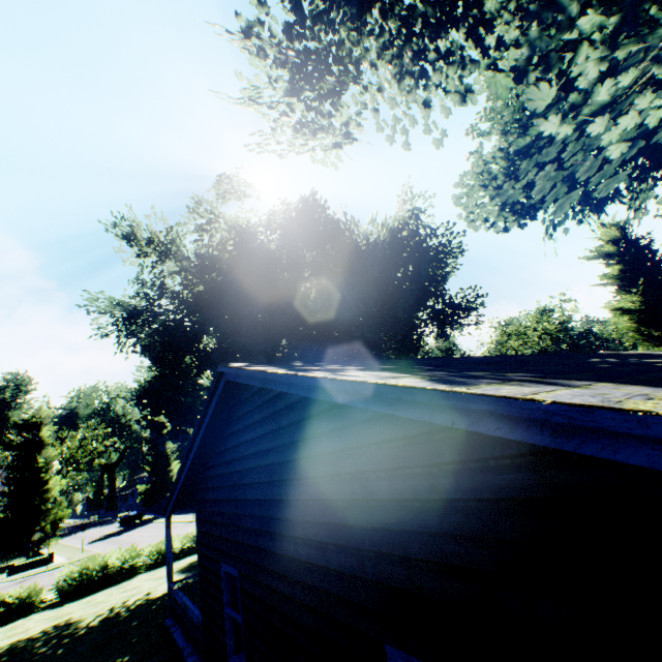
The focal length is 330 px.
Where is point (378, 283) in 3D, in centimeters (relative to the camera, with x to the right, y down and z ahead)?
(311, -311, 2186)

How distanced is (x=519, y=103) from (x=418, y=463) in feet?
48.7

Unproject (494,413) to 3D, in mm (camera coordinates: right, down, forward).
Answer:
(801, 402, 1618)

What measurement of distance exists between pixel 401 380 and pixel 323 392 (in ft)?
2.64

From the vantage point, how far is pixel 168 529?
39.1 ft

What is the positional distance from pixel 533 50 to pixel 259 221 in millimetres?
20212

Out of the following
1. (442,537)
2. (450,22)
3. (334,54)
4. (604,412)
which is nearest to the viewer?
(604,412)

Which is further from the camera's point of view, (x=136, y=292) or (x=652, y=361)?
(x=136, y=292)

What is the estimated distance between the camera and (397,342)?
2772cm

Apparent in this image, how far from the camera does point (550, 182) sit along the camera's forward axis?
7.43 metres

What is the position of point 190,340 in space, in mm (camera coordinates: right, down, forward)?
(-8813, 618, 20812)

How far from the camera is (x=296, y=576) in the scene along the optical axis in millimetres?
4191

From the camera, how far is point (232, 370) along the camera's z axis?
457cm

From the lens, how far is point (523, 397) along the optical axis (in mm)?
1427

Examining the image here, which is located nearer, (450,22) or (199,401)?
(450,22)

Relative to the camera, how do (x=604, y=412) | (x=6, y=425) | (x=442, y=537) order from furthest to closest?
(x=6, y=425) → (x=442, y=537) → (x=604, y=412)

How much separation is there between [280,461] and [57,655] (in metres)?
13.2

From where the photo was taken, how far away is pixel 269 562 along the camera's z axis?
4.84m

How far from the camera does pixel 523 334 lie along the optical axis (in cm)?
5712

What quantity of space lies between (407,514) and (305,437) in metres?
1.67

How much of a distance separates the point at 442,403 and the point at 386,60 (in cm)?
924

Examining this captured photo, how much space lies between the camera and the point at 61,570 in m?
24.6

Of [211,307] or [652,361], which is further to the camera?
[211,307]
